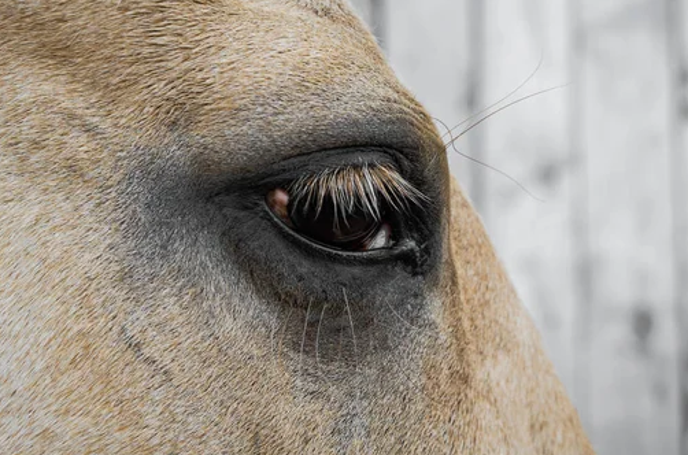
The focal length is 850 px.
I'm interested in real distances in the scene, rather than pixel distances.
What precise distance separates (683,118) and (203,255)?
75.8 inches

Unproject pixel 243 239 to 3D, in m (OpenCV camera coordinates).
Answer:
(-0.12, 0.01, 1.01)

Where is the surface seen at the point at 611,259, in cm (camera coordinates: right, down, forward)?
(79, 9, 250)

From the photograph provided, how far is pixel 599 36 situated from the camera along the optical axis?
2480mm

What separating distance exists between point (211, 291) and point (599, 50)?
6.07 ft

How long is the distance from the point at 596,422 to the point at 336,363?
170 centimetres

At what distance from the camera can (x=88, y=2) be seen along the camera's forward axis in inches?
38.8

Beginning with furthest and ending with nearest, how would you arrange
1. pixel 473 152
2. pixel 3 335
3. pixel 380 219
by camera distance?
pixel 473 152 > pixel 380 219 > pixel 3 335

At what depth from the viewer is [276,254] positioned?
101cm

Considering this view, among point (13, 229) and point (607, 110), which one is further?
point (607, 110)

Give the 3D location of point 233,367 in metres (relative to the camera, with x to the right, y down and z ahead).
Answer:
(-0.13, 0.16, 0.98)

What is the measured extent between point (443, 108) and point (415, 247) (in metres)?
1.38

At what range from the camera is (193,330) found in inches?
38.2

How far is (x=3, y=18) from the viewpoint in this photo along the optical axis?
3.17ft

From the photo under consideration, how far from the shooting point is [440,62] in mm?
2423

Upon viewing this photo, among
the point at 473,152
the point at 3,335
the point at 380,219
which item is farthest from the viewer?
the point at 473,152

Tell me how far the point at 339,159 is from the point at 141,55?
0.86ft

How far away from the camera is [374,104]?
1021 mm

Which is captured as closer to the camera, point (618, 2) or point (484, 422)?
point (484, 422)

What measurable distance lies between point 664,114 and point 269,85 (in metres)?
1.83

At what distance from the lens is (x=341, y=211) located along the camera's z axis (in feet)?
3.41

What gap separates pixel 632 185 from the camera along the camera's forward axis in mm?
2504

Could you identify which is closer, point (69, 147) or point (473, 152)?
point (69, 147)
